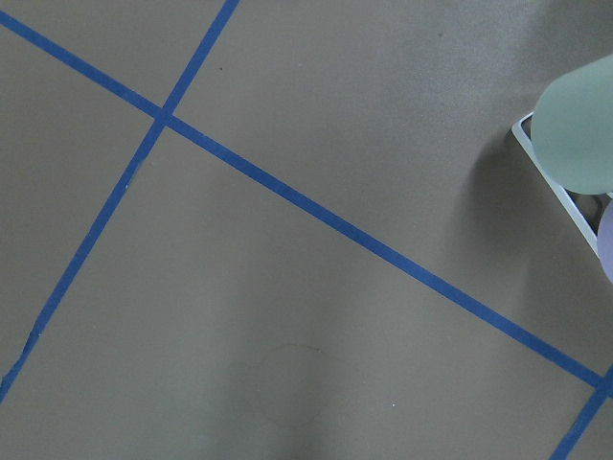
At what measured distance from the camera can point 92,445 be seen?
1.164 ft

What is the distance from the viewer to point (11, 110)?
364 millimetres

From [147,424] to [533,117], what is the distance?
35.7 centimetres

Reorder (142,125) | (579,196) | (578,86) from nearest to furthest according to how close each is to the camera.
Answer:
(578,86) → (579,196) → (142,125)

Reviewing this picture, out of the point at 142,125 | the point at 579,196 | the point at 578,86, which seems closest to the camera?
the point at 578,86

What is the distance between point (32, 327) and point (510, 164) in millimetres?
398

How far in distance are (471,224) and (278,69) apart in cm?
19.0

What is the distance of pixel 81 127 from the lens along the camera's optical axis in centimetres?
35.8

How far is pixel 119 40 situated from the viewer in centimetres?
35.6

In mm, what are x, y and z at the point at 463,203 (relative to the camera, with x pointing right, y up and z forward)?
(117, 19, 331)

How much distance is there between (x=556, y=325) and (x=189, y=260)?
282mm

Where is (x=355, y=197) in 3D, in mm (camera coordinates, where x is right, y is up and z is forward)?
(38, 23, 338)

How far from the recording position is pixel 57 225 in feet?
1.178

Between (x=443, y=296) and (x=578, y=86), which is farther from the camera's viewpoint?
(x=443, y=296)

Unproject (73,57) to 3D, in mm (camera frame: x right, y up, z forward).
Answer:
(-190, 140, 359)

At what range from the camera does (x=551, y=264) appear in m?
0.325

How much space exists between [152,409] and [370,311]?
189mm

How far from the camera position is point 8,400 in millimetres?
361

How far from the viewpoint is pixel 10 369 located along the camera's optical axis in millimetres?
361

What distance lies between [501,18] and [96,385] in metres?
0.424

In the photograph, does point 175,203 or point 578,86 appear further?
point 175,203

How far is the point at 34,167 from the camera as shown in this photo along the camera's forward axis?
14.22 inches

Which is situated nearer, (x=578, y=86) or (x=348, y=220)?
(x=578, y=86)
